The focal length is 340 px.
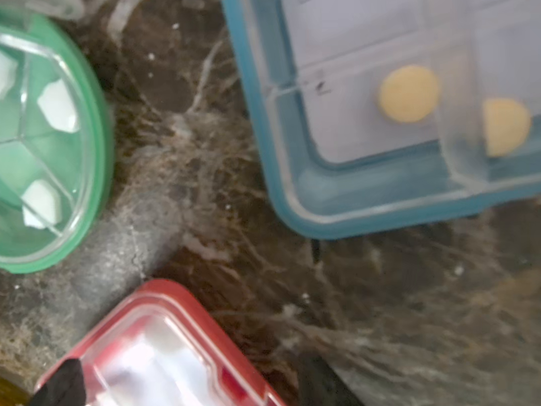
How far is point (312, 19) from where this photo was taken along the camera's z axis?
8.2 centimetres

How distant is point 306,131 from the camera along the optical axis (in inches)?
3.43

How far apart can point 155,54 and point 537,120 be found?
0.090m

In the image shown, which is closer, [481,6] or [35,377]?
[481,6]

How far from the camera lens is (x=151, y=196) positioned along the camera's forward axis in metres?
0.100

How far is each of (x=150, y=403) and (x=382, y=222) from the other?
3.36 inches

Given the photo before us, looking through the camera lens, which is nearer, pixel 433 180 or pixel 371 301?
pixel 433 180

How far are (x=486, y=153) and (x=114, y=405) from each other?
0.393 ft

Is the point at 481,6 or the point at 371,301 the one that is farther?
the point at 371,301

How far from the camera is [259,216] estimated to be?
0.328 ft

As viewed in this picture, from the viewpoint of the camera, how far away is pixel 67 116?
0.085 metres

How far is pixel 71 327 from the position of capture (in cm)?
11.5

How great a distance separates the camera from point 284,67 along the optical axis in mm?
80

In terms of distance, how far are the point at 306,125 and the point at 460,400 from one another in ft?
0.277

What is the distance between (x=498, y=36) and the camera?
84 millimetres

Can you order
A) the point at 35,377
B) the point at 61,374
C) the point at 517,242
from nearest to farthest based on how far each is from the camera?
the point at 61,374
the point at 517,242
the point at 35,377

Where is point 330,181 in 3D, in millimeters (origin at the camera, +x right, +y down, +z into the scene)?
(13, -5, 87)

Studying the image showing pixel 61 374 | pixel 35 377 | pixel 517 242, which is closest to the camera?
pixel 61 374

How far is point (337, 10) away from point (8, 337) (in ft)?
0.514

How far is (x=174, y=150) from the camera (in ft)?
0.314

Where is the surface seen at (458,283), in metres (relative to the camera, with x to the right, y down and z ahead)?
(0.047, 0.019, 0.102)

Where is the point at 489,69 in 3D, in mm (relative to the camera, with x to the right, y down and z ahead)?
(47, -28, 87)

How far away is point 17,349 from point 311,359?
0.115 metres
